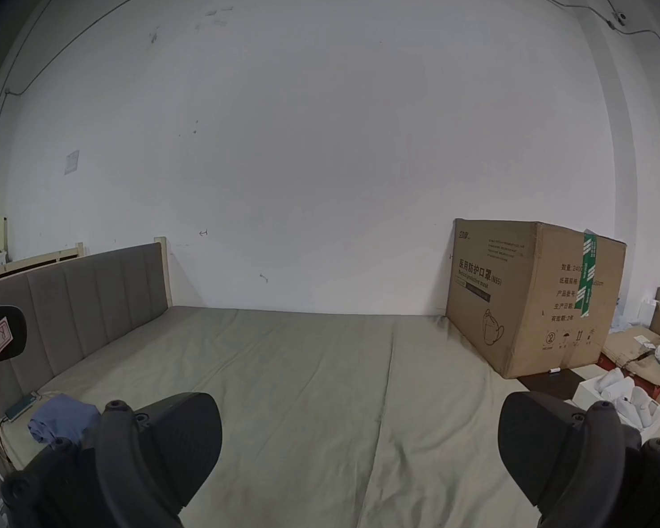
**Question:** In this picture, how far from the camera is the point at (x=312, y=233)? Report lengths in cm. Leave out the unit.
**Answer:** 116.6

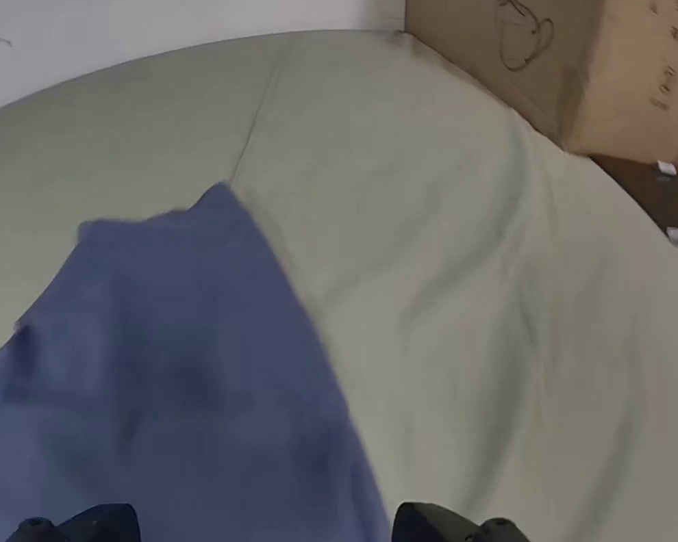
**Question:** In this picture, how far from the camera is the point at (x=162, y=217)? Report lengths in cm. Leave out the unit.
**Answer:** 28.8

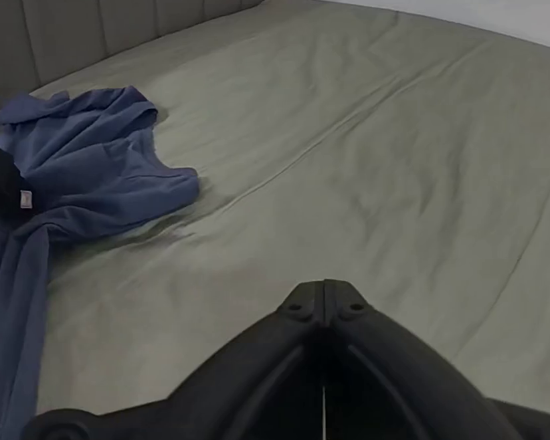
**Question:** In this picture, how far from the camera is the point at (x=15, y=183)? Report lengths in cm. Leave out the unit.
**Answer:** 29.9

